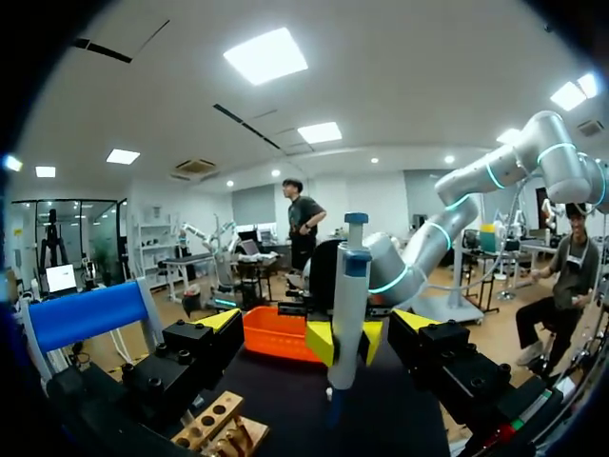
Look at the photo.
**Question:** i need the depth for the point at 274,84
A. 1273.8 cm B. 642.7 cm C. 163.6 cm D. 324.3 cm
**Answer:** C

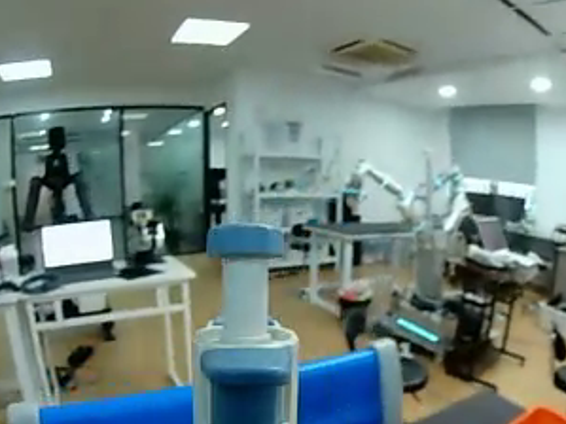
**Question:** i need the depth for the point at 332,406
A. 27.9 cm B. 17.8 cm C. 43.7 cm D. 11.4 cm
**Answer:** A

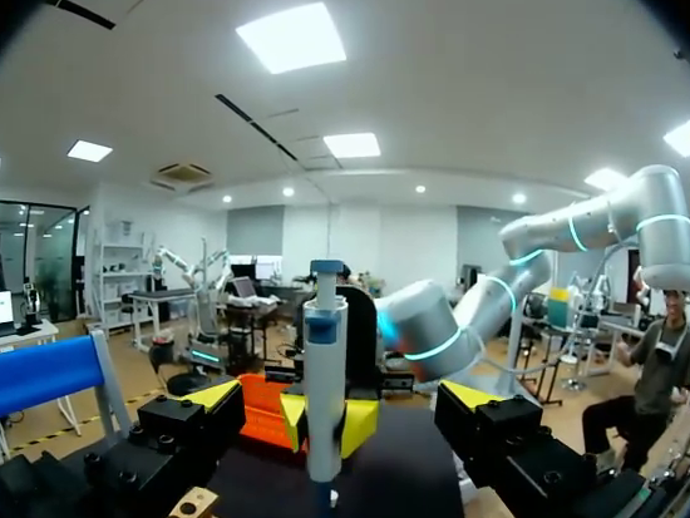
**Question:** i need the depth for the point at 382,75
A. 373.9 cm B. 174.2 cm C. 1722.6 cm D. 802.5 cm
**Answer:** B

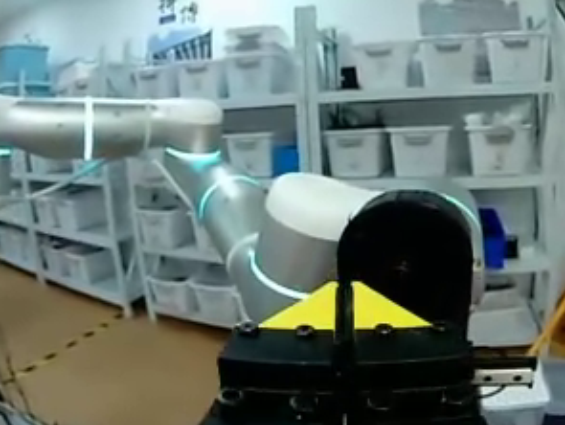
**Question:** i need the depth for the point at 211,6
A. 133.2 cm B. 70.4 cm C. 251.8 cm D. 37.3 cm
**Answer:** C

